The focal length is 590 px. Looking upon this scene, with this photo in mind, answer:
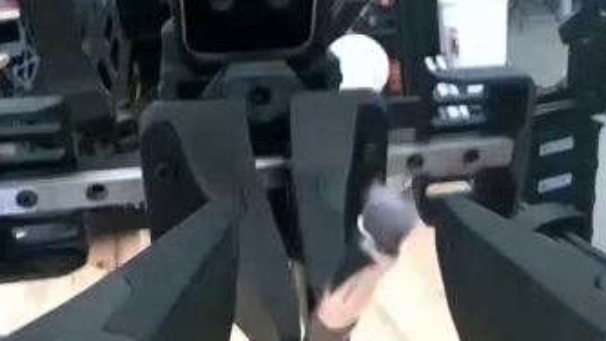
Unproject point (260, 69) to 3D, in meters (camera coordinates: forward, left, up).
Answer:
(0.190, 0.014, 0.033)

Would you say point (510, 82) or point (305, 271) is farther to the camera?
point (510, 82)

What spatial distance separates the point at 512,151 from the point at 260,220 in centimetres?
9.7

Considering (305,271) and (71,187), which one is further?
(71,187)

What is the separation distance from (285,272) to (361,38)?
403 mm

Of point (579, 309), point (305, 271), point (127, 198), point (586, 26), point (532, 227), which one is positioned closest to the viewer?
point (579, 309)

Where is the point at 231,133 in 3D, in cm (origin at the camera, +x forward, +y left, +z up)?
(15.9, 2.0, 1.0)

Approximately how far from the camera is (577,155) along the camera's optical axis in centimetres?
68.8

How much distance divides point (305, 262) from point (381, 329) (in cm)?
27.0

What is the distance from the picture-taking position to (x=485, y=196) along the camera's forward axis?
20.5 centimetres

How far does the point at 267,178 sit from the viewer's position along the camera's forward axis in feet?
0.530

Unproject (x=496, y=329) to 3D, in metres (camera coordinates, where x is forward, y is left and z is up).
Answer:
(0.086, -0.027, -0.022)

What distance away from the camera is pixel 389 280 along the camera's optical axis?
445 mm

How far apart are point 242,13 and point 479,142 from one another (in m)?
0.088

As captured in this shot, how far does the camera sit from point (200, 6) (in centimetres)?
18.0

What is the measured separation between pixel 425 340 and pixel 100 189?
0.268m

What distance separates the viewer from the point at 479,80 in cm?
18.5

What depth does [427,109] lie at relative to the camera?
19.5 cm

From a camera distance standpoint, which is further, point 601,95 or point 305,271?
point 601,95

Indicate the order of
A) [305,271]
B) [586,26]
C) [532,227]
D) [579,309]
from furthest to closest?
[586,26]
[532,227]
[305,271]
[579,309]

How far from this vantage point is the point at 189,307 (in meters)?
0.073

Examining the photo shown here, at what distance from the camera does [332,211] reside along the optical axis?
0.490 ft

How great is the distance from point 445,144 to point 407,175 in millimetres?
16
